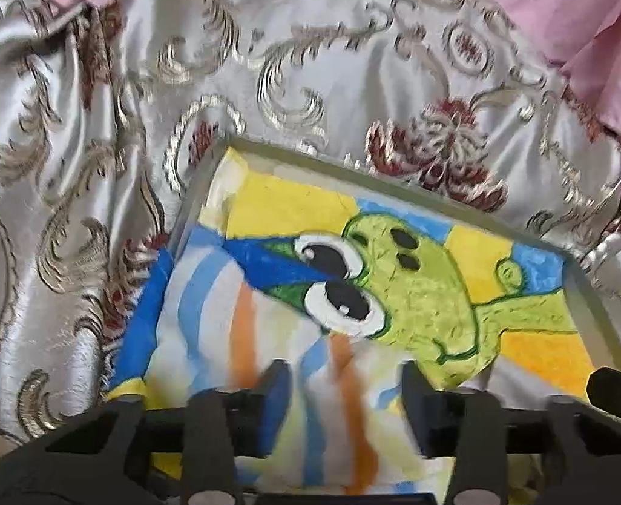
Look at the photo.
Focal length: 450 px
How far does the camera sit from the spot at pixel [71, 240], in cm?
About 22.3 centimetres.
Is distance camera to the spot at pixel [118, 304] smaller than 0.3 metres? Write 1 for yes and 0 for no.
1
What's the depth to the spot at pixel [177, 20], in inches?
Maybe 13.6 inches.
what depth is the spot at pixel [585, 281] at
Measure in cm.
Approximately 37.8 centimetres.
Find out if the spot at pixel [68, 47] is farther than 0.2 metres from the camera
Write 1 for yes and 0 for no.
1
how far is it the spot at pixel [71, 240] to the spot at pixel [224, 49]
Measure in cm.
About 20.8 centimetres.
